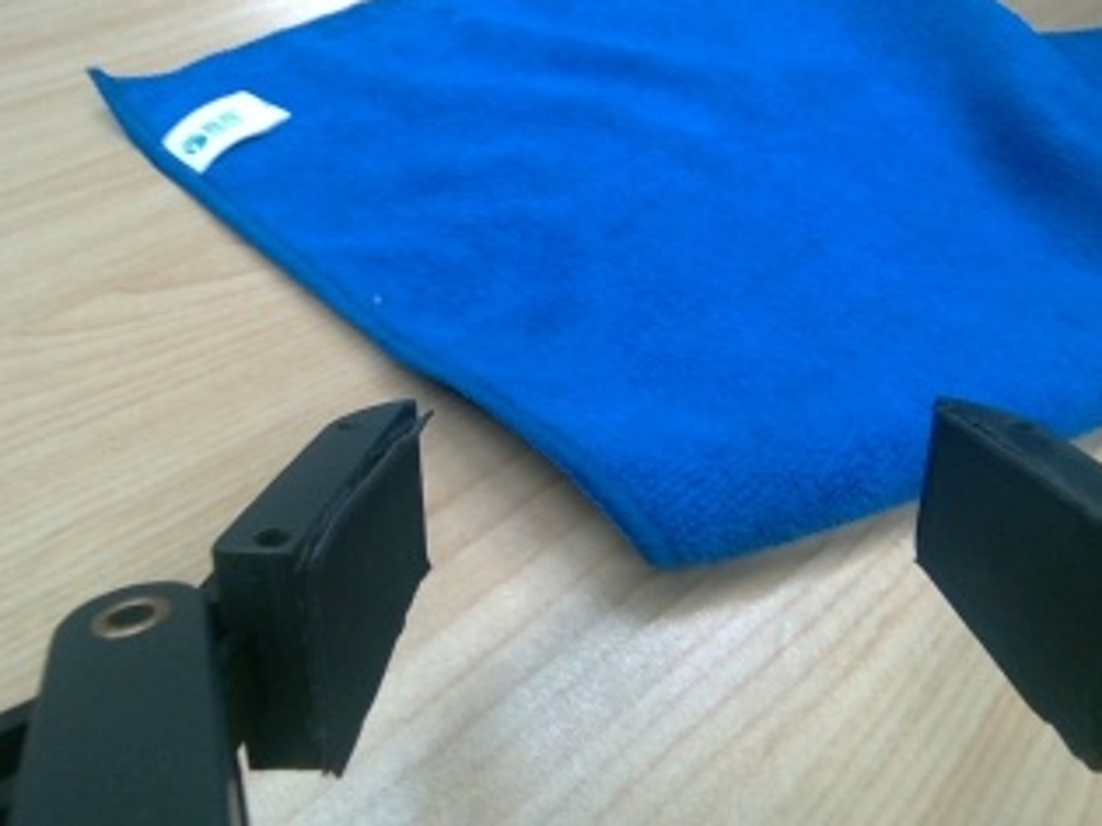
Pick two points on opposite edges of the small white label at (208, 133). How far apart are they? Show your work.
Actual size ≈ 3.1 cm
Opposite edges: (177, 153), (261, 102)
Size in the image = √((261 − 177)² + (153 − 102)²) = 98 px
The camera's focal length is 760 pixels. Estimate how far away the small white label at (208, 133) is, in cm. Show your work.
Distance from the camera = focal length × actual size / size in the image = 760 × 3.1 / 98 = 24.0 cm
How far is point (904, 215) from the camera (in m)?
0.22
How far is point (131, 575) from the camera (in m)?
0.14
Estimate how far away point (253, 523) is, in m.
0.07
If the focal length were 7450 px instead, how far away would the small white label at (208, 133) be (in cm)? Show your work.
Distance from the camera = focal length × actual size / size in the image = 7450 × 3.1 / 98 = 235.7 cm
